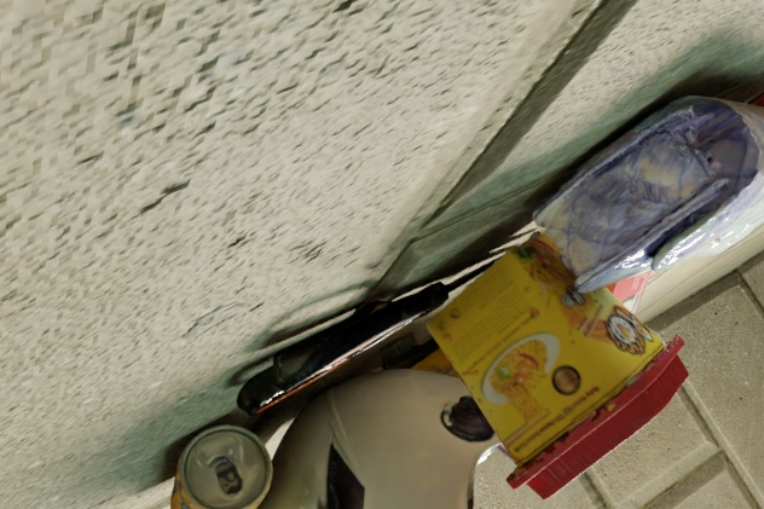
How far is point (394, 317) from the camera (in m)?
0.644
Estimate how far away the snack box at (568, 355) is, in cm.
82.4
